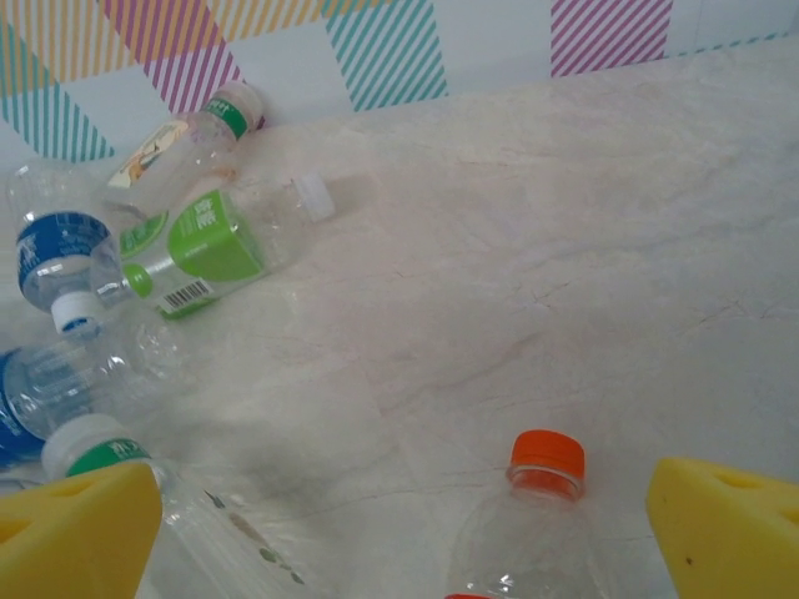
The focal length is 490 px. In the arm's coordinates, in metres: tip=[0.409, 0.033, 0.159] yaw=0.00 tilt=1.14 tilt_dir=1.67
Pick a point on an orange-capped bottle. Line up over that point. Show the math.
Orange-capped bottle: pixel (534, 537)
Spot straight below the gripper: (471, 583)
Offset right in the image ≈ 0.026 m
Offset up in the image ≈ 0.018 m
Image right, in the arm's axes = (cos(yaw), sin(yaw)) = (cos(0.00), sin(0.00)) = (1.000, 0.000)
Image up, in the arm's axes = (-sin(yaw), cos(yaw)) = (0.000, 1.000)
Move = offset right × image right + offset up × image up = 0.026 × (1.000, 0.000) + 0.018 × (0.000, 1.000) = (0.026, 0.018) m
Target = tip + move = (0.409, 0.033) + (0.026, 0.018) = (0.435, 0.051) m
Length of the move = √(0.026² + 0.018²) = 0.032 m
Lined up before the move (within 0.02 m)? 0.032 ≥ 0.02, so no
